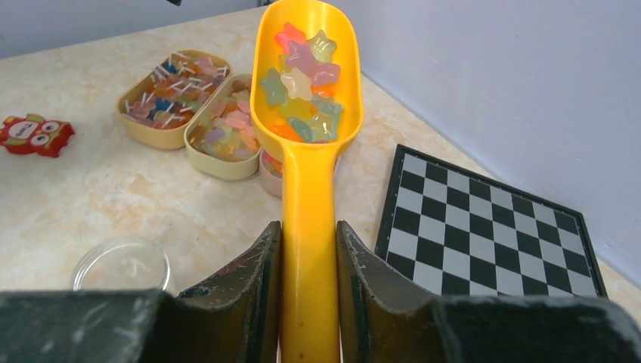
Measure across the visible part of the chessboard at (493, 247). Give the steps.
Real size ≈ 31.7 cm
Endpoints: (384, 206), (605, 290)
Size in pixels = √((605 - 384)² + (290 - 206)²) = 236 px
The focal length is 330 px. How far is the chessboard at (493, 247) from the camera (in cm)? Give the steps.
Depth = focal length × real size / size in pixels = 330 × 31.7 / 236 = 44.3 cm
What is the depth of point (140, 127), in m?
0.416
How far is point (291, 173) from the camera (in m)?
0.140
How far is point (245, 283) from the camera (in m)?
0.080
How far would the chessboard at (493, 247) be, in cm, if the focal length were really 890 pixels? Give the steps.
Depth = focal length × real size / size in pixels = 890 × 31.7 / 236 = 119.5 cm
